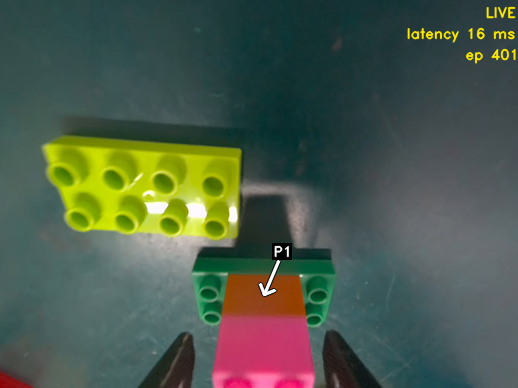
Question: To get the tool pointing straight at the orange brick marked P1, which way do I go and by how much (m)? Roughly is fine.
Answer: right 0.00 / up 0.02

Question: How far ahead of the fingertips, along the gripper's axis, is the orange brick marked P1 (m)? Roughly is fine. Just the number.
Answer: 0.01

